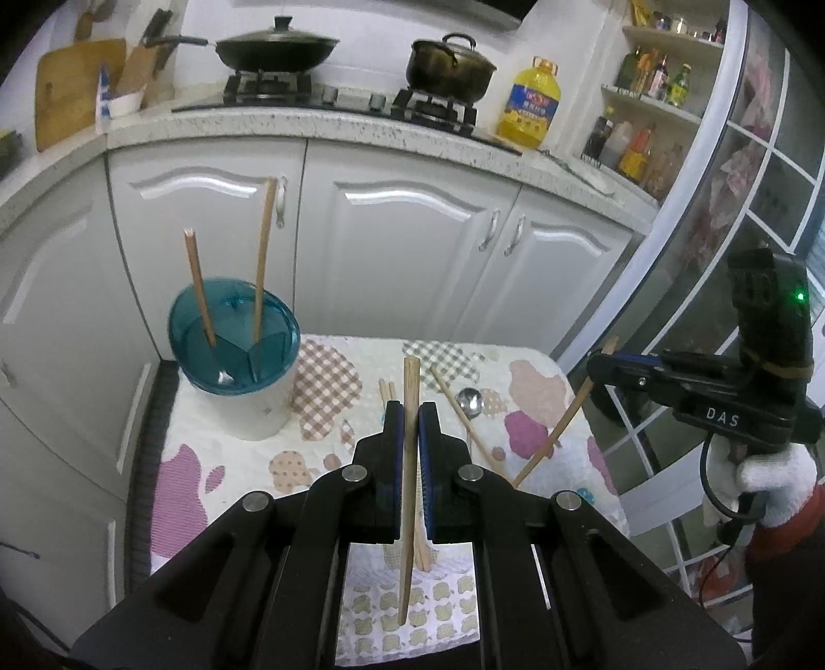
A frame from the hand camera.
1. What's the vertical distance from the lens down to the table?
The camera is at 330 mm.
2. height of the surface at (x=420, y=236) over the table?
It's 28 mm up.
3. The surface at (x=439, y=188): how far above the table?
It's 147 mm up.
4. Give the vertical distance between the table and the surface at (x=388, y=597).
It's 0 mm up.
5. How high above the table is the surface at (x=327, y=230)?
Its height is 19 mm.
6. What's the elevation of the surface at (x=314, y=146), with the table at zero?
Its height is 194 mm.
